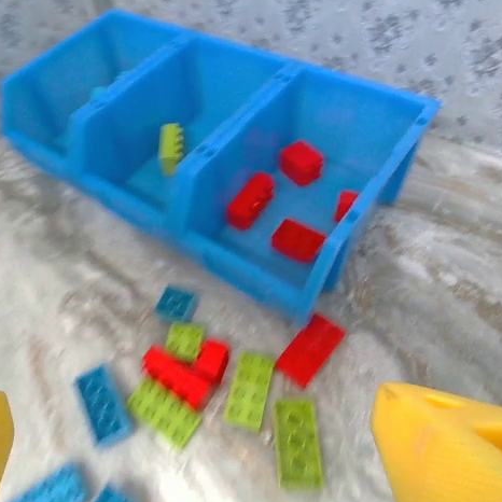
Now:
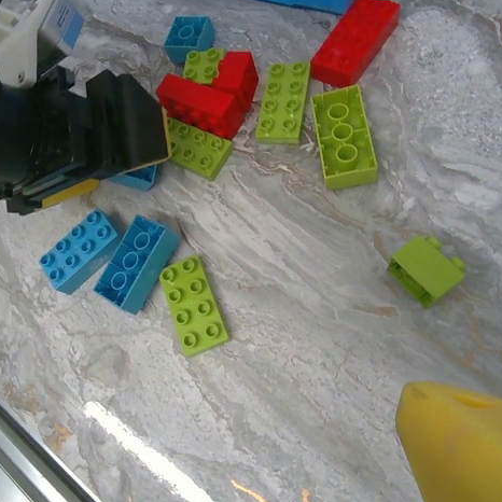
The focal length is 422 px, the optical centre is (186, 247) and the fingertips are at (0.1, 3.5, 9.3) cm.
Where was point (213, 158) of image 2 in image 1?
[185, 432]
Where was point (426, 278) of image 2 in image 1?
out of view
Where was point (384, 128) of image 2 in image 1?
[329, 435]
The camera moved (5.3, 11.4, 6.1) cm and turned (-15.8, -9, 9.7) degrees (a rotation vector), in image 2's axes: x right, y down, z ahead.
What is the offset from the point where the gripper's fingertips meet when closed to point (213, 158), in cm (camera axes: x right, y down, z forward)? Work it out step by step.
Match in image 1: (185, 432)
Lens distortion: small
Without the rotation = (185, 432) rotated by (15.8, 9, -9.7) degrees = (269, 300)
Parallax in y = 300 - 158 = 142 px
Pixels from centre = 300 - 247 = 53 px
Depth = (focal length · move down - pixels from centre · move ahead) / parallax = (422 · 11.4 - 53 · 6.1) / 142 = (4810.8 - 323.3) / 142 = 4487.5 / 142 = 31.6 cm
Right of the camera = (x - centre x) · depth / focal length = (213 - 186) · 31.6 / 422 = 2.0 cm
Down from the camera = (y - centre y) · depth / focal length = (158 - 247) · 31.6 / 422 = -6.7 cm
From the fingertips = (right, down, depth) - fingertips = (2.0, -6.7, 31.6) - (0.1, 3.5, 9.3) = (1.9, -10.2, 22.3) cm
Between the fingers? no
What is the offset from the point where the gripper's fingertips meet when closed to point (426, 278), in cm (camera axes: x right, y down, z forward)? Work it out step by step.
Match in image 1: out of view, so can't triangulate
Depth by eye ≈ 21.8 cm
Right of the camera = (x - centre x) · depth / focal length = (426 - 186) · 21.8 / 422 = 12.4 cm
Down from the camera = (y - centre y) · depth / focal length = (278 - 247) · 21.8 / 422 = 1.6 cm
From the fingertips = (right, down, depth) - fingertips = (12.4, 1.6, 21.8) - (0.1, 3.5, 9.3) = (12.3, -1.9, 12.5) cm
Between the fingers? no
